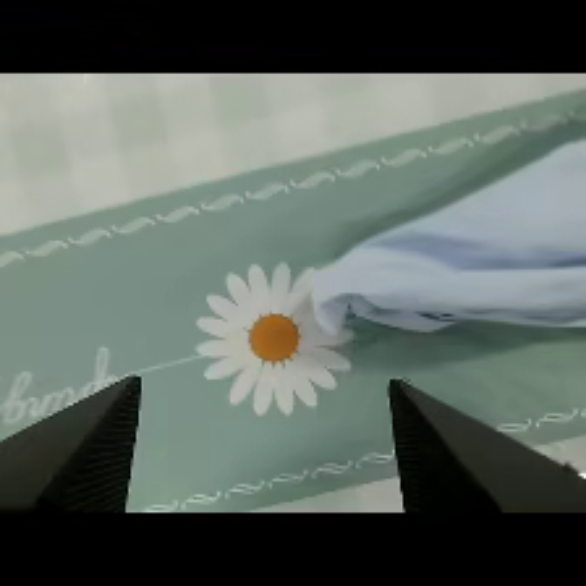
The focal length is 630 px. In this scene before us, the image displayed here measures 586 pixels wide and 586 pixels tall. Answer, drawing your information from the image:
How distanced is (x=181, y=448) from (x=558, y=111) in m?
0.38

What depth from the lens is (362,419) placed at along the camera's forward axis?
486mm

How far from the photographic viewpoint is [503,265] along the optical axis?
1.484 ft

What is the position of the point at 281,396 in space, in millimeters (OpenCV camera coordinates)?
(6, 72, 487)

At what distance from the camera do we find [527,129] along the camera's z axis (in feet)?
1.54

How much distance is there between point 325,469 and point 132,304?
0.20 m

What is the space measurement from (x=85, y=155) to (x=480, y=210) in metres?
0.30

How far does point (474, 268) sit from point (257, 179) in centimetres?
17.4

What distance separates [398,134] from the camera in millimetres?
473

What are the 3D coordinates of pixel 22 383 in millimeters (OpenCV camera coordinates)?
(-198, 63, 495)

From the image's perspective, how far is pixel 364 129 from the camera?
0.47 m

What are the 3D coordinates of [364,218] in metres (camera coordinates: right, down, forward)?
(0.070, -0.064, 0.477)

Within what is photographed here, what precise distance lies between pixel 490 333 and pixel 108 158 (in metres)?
0.32

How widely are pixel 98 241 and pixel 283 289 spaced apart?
148mm

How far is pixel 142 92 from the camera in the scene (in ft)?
1.57

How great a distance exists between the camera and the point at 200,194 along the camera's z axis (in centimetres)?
48.1

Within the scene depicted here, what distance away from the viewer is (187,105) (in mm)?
479

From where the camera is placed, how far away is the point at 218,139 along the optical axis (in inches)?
18.85
